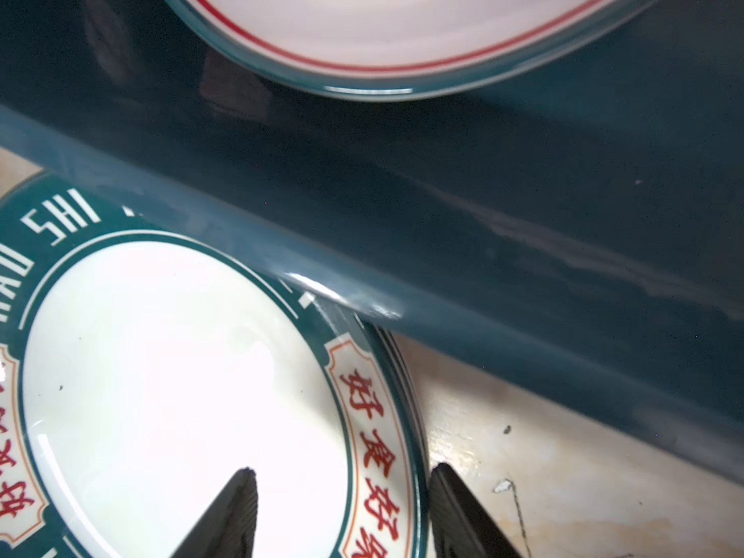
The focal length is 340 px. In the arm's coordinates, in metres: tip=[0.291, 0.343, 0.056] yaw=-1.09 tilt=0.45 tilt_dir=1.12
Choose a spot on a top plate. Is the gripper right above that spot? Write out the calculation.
Top plate: pixel (356, 49)
Going straight down, the gripper lands at: (353, 447)
Offset right in the image ≈ 0.004 m
Offset up in the image ≈ 0.107 m
Image right, in the arm's axes = (cos(yaw), sin(yaw)) = (cos(-1.09), sin(-1.09)) = (0.462, -0.887)
Image up, in the arm's axes = (-sin(yaw), cos(yaw)) = (0.887, 0.462)
Move = offset right * image right + offset up * image up = 0.004 * (0.462, -0.887) + 0.107 * (0.887, 0.462) = (0.097, 0.046) m
Target = tip + move = (0.291, 0.343) + (0.097, 0.046) = (0.388, 0.389) m
Distance to move = sqrt(0.097^2 + 0.046^2) = 0.107 m
Lined up (within 0.02 m)? 0.107 >= 0.02, so no
